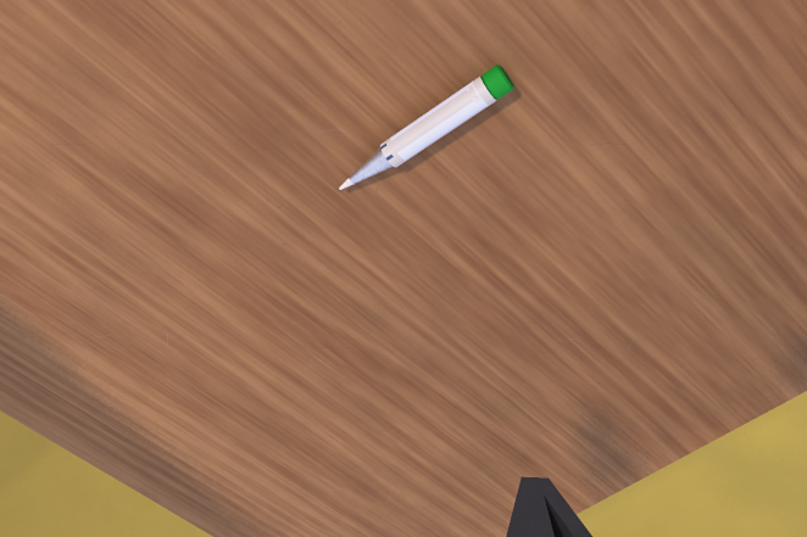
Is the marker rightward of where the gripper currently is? Yes
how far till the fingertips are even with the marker 29 centimeters
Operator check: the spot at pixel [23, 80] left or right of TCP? Left
